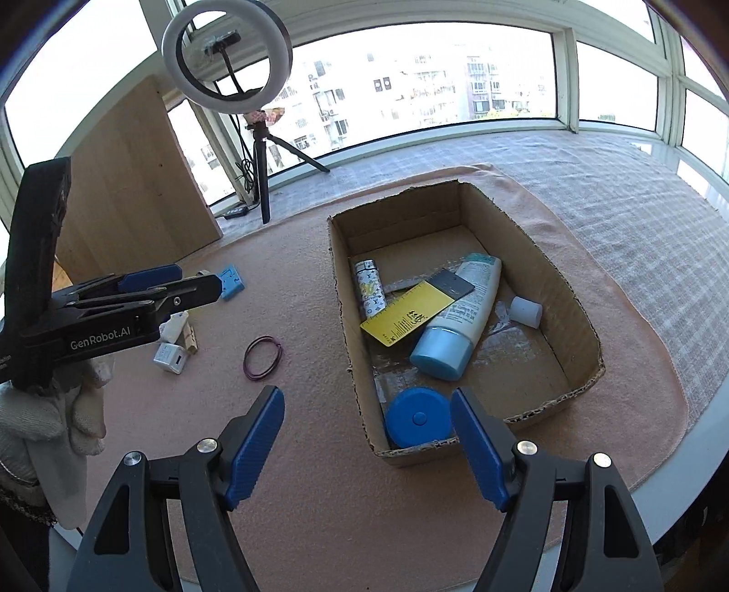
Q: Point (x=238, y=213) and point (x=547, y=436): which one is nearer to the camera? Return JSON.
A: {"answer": "point (x=547, y=436)"}
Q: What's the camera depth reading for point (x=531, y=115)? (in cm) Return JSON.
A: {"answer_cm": 52.8}
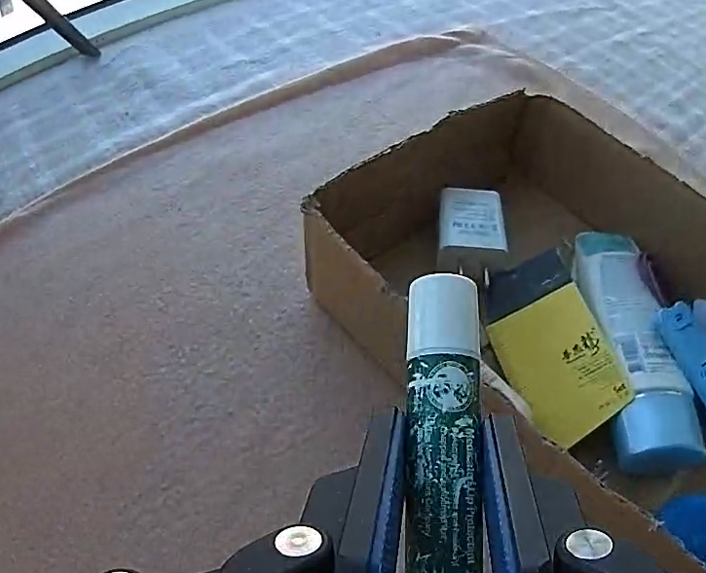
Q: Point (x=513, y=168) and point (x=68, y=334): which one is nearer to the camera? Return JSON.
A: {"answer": "point (x=68, y=334)"}
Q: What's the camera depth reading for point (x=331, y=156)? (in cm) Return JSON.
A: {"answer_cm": 38.1}
